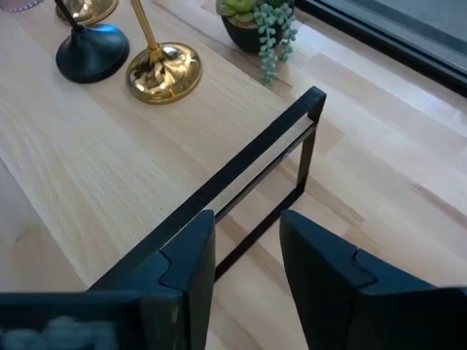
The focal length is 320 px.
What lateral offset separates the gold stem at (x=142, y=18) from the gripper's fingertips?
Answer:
7.1 centimeters to the left to line up with the gold stem at (x=142, y=18).
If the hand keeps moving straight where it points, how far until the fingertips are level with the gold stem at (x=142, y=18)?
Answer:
The gold stem at (x=142, y=18) is 15.9 centimeters ahead.
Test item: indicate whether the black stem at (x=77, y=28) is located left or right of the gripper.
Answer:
For the black stem at (x=77, y=28), it's left.
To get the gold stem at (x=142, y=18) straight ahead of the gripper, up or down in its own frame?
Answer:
To aim directly at the gold stem at (x=142, y=18), the end effector must shift, in its own frame, up.
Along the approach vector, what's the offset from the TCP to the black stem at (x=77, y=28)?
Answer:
Approx. 20.6 centimeters.
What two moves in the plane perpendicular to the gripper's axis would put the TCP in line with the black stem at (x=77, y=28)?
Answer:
Aligning the claw with the black stem at (x=77, y=28) in gripper coordinates takes 14.0 centimeters to the left and 7.7 centimeters up.
